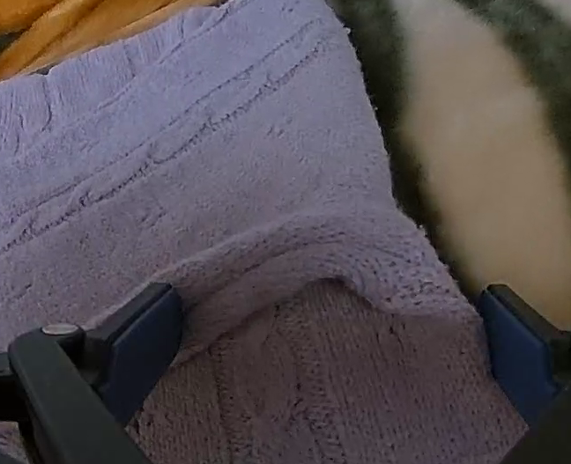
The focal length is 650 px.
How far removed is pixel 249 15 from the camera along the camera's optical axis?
257 millimetres

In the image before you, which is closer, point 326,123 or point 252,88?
point 326,123

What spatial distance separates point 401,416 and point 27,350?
83 mm

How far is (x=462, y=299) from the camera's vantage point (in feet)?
0.488

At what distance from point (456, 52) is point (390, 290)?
10.4 centimetres

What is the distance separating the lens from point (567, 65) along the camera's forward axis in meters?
0.191

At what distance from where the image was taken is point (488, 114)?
190 millimetres

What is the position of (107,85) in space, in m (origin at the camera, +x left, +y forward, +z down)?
(0.079, 0.280, -0.063)

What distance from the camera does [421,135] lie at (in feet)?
0.641

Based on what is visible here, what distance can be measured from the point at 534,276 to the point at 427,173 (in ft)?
0.151

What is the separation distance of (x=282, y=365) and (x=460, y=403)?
0.044 metres

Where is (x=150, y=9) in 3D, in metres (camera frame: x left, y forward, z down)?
(0.099, 0.449, -0.158)

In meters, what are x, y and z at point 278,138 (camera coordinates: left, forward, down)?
(0.002, 0.201, -0.029)

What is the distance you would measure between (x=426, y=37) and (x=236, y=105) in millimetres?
76

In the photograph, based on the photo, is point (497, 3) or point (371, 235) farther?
point (497, 3)

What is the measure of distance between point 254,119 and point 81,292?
0.264ft

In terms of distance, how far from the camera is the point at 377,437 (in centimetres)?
13.9

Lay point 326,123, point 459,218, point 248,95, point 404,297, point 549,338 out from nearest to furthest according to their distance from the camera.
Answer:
1. point 549,338
2. point 404,297
3. point 459,218
4. point 326,123
5. point 248,95

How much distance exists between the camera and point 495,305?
0.135m

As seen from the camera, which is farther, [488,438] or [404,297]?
[404,297]

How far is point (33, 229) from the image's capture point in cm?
21.5

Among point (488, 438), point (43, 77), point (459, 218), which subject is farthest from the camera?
point (43, 77)

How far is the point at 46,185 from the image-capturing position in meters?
0.231
